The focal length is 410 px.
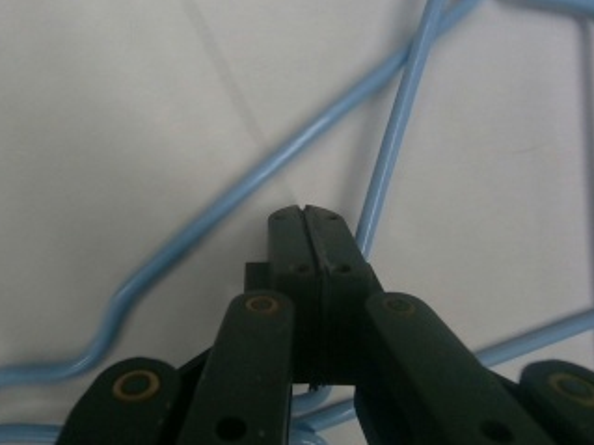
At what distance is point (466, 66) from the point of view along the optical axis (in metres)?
0.12

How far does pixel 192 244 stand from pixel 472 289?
0.08 meters

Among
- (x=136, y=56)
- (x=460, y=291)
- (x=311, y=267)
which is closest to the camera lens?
(x=311, y=267)

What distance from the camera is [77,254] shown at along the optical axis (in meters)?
0.10

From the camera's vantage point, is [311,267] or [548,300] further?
[548,300]

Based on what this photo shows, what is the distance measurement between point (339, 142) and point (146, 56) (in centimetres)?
5.6

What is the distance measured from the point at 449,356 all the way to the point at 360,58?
86 mm

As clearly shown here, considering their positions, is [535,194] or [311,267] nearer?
[311,267]

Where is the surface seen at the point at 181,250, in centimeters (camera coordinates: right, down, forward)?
(-3.0, 0.7, 10.4)

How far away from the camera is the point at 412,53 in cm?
11.6

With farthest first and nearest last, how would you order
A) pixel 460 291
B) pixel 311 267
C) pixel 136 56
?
1. pixel 460 291
2. pixel 136 56
3. pixel 311 267

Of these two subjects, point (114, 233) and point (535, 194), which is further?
point (535, 194)

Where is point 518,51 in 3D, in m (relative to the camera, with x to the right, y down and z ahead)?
(0.065, -0.051, 0.124)

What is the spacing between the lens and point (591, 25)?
128 millimetres

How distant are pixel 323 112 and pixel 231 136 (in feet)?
0.09

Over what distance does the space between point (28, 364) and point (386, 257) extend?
0.10 meters

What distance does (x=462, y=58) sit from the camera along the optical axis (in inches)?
4.73

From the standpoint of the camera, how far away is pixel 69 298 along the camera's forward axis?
0.10 m

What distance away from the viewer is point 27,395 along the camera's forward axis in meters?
0.10

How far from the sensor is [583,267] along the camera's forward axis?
5.13 inches

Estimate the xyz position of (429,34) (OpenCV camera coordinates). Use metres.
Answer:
(0.037, -0.053, 0.117)

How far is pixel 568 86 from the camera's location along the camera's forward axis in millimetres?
128
